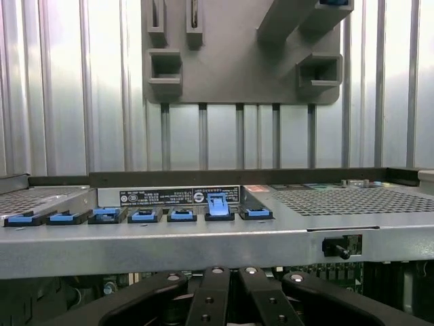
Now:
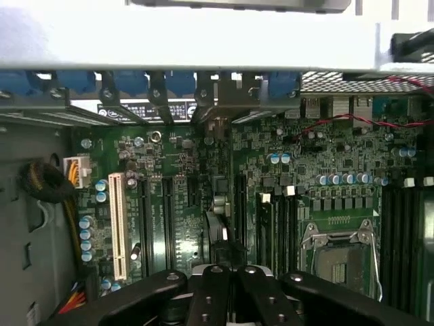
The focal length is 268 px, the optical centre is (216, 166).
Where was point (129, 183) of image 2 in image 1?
hidden
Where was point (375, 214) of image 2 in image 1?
[357, 282]
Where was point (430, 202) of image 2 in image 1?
[409, 272]
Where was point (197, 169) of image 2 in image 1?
hidden
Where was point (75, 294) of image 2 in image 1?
out of view
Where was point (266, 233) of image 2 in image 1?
hidden
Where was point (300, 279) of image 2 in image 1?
on the gripper
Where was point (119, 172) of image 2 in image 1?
hidden
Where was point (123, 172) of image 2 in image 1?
hidden
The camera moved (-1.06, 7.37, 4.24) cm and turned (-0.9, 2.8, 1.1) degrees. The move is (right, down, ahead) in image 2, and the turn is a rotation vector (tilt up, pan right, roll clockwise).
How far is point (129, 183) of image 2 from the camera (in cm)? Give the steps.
Match in image 1: hidden, so can't triangulate
Depth ≈ 21.3 cm
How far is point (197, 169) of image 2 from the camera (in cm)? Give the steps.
Match in image 1: hidden, so can't triangulate
Depth ≈ 22.9 cm
